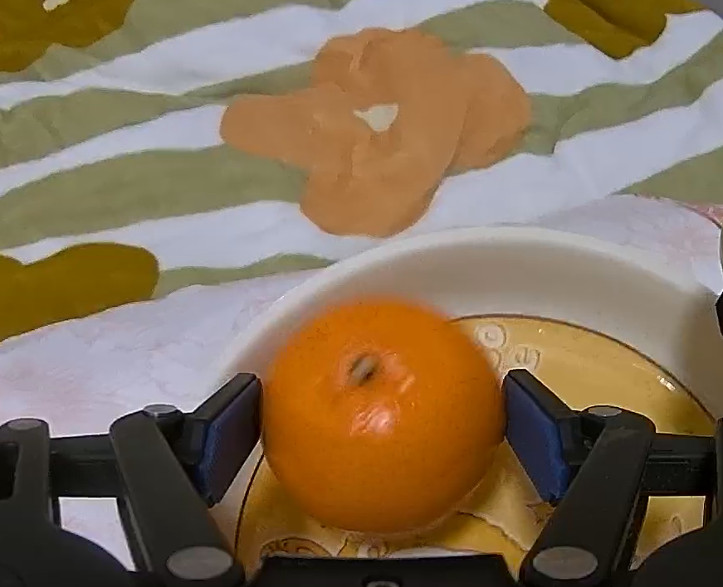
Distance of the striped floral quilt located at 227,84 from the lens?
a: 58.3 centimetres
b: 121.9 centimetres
a: 58.3 centimetres
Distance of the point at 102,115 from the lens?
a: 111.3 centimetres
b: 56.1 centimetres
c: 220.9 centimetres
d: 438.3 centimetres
b: 56.1 centimetres
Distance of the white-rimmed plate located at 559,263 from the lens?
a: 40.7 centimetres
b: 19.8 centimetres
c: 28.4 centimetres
b: 19.8 centimetres
